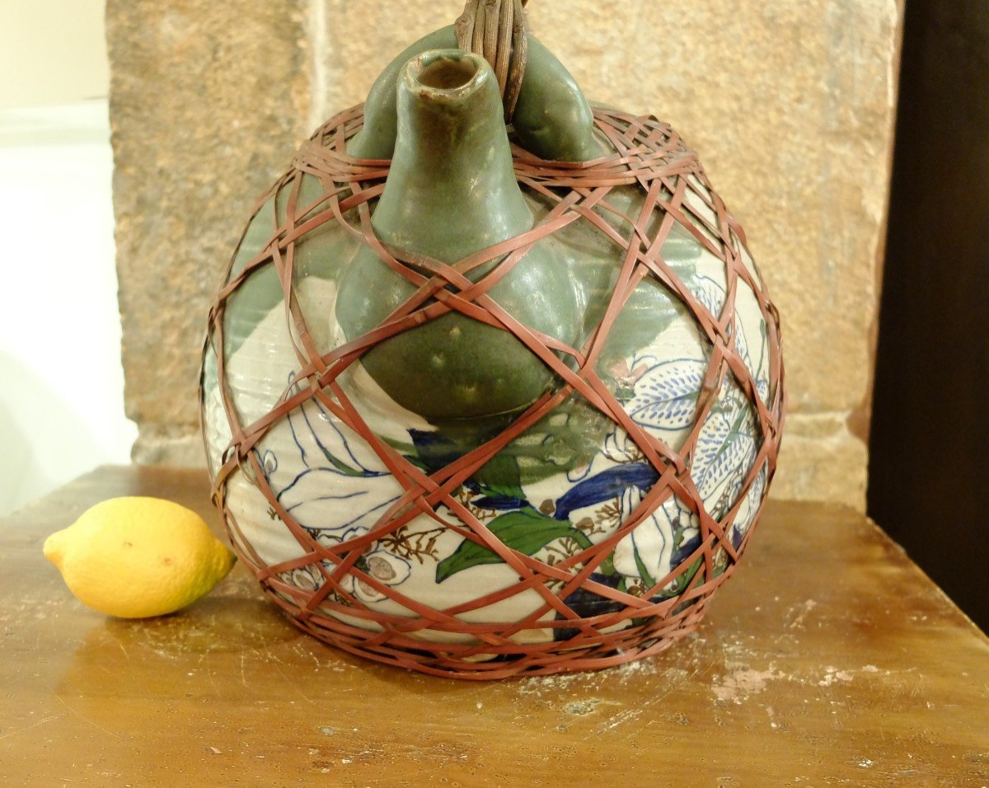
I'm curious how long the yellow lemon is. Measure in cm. 9.0cm
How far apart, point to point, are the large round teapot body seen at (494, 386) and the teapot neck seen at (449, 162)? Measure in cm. 8.9cm
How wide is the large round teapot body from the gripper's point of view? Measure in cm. 26.0cm
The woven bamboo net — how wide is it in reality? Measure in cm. 25.4cm
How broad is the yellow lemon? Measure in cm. 5.7cm
